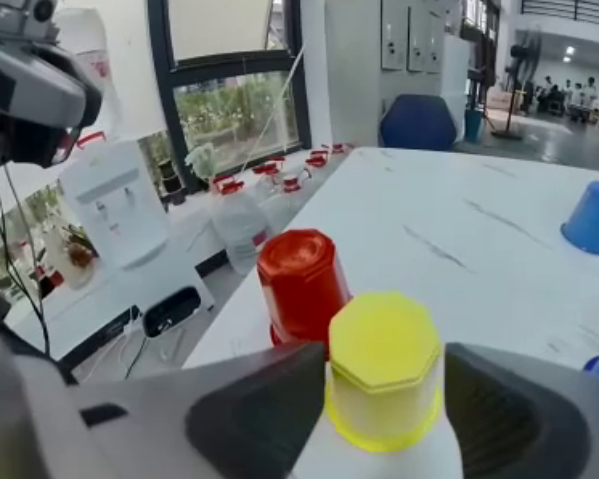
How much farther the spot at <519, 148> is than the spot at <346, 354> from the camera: 67 inches.
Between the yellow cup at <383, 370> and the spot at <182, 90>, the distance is 65 inches.
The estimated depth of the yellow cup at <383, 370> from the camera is 4 inches.
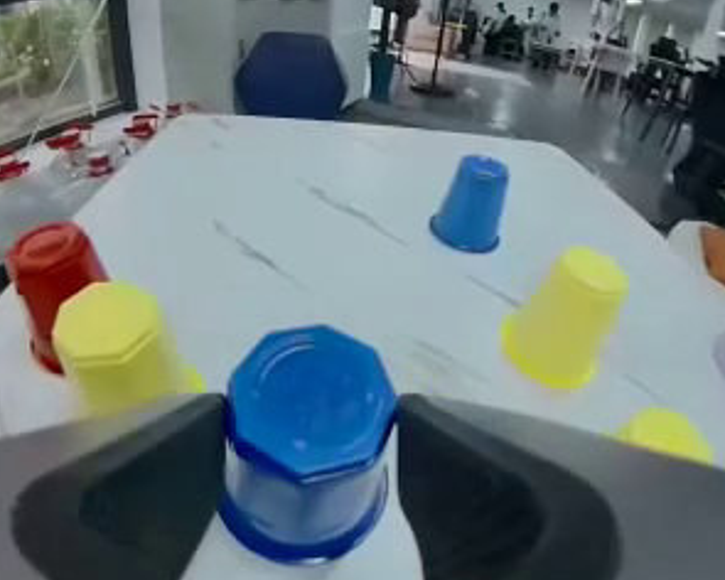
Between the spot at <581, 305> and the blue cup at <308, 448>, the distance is 8 inches.
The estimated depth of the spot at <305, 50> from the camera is 48 inches.
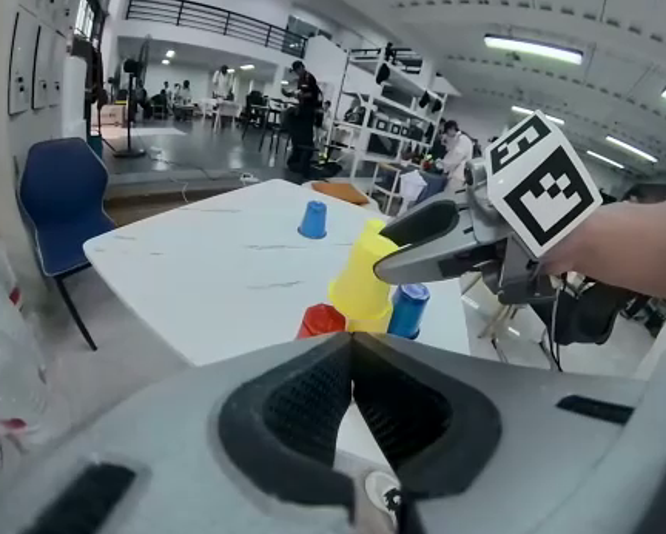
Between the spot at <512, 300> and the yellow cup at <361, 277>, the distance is 6 inches.
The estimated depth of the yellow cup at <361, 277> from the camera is 9 inches.
